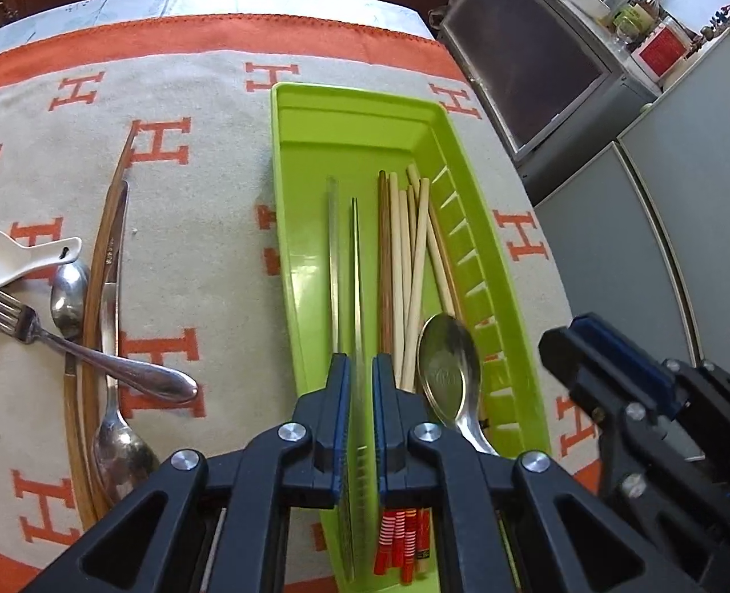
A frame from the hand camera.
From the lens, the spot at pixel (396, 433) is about 0.08 m away.
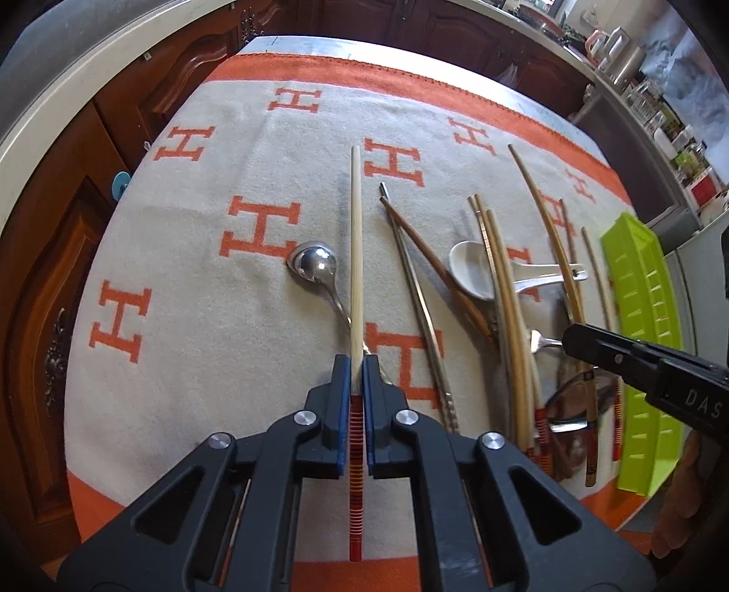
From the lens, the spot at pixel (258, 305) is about 0.14 m away.
